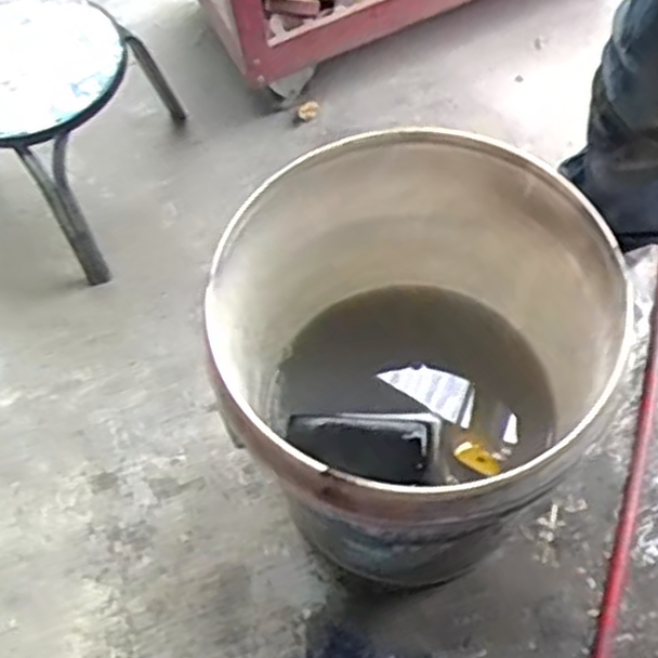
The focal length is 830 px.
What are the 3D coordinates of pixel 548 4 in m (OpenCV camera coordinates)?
(0.304, -0.449, 1.131)

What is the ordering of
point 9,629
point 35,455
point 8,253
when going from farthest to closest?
point 8,253 > point 35,455 > point 9,629

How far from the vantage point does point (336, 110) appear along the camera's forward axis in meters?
1.101

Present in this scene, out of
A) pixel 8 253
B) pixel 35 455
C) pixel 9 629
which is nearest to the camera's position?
pixel 9 629

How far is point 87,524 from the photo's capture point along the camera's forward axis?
34.67 inches

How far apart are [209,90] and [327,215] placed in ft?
1.482

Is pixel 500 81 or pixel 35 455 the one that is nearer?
pixel 35 455

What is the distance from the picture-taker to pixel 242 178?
1.099 m

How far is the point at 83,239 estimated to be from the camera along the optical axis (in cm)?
93.5

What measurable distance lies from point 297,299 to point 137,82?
452mm

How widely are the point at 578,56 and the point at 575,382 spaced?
2.055 feet

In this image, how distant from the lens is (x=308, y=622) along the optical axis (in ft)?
2.698

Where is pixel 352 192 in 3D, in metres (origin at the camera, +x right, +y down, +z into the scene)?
(0.020, -0.119, 0.715)

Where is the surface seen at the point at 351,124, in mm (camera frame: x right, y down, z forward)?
(30, -277, 1113)

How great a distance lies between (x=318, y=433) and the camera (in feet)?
2.561

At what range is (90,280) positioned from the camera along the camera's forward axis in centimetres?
100.0

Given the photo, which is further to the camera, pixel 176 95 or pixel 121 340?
pixel 176 95

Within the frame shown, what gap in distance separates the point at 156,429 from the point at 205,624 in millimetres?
217

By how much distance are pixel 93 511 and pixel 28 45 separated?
0.514 metres

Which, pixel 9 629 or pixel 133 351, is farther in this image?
pixel 133 351

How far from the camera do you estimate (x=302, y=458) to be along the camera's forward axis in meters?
0.532

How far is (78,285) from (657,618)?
0.729 metres

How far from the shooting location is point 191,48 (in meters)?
1.064
